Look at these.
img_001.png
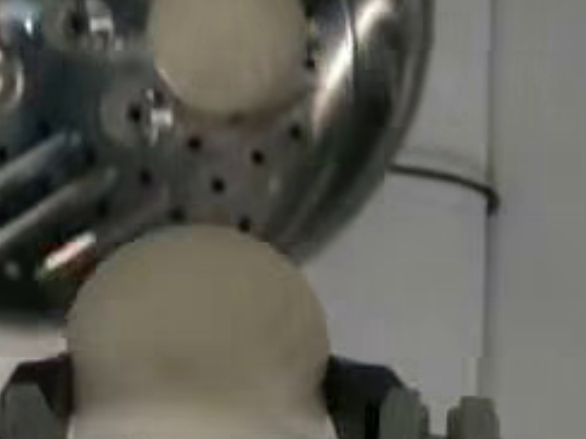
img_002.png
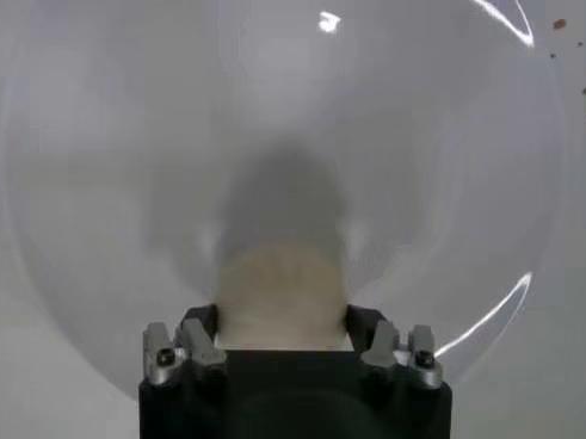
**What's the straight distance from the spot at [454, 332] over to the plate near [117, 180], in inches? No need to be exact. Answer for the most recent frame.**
Approximately 9 inches.

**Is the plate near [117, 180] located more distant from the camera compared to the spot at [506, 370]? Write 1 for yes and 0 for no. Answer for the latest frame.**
0

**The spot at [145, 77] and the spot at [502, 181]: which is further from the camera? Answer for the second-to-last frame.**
The spot at [502, 181].

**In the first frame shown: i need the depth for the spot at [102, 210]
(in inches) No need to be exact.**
Approximately 14 inches.

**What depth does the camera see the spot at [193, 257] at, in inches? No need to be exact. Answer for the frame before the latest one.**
Approximately 9 inches.

